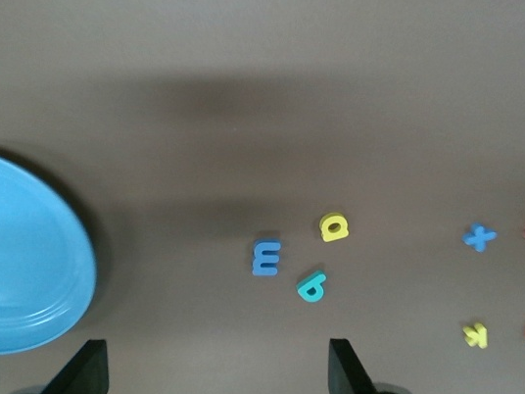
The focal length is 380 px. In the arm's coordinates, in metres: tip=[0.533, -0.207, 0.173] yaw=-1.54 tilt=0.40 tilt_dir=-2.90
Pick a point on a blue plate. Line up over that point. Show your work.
Blue plate: pixel (12, 269)
Where the gripper would land: (210, 182)
Gap right in the image: about -0.176 m
Gap up in the image: about -0.066 m
Image right, in the arm's axes = (cos(yaw), sin(yaw)) = (cos(-1.54), sin(-1.54)) = (0.031, -1.000)
Image up, in the arm's axes = (-sin(yaw), cos(yaw)) = (1.000, 0.031)
Move = gap right * image right + gap up * image up = -0.176 * (0.031, -1.000) + (-0.066) * (1.000, 0.031) = (-0.071, 0.174) m
New position = tip + move = (0.533, -0.207) + (-0.071, 0.174) = (0.462, -0.033) m
Distance to move = sqrt((-0.071)^2 + 0.174^2) = 0.188 m
Lined up to begin with (within 0.02 m)? 0.188 >= 0.02, so no
